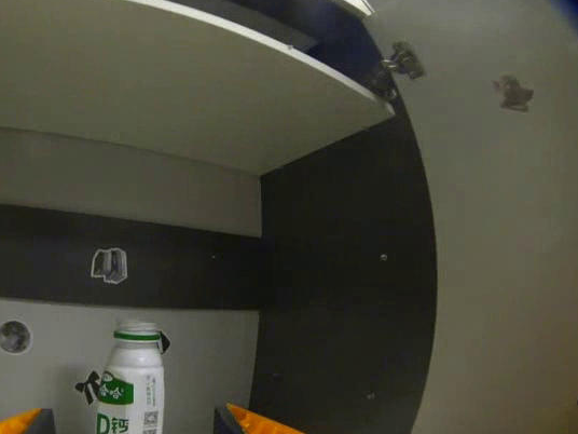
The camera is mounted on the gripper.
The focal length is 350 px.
Of the two, pixel <251, 322> and pixel <219, 111>, the one nearest the camera is pixel <219, 111>.
The distance from the camera to pixel <15, 373> is 24.9cm.
Pixel <67, 170> appears at a camera distance of 34.3cm.
Relative to the camera, pixel <67, 22> sits at a depth of 18.5cm.
From the lens, pixel <189, 233> is about 43.3cm away.
Pixel <301, 322> is at a depth of 42.6cm.
Between pixel <251, 322> and pixel <219, 111>, the distance is 32.2cm.
The distance of pixel <67, 170> from pixel <67, 22> is about 22.1cm.
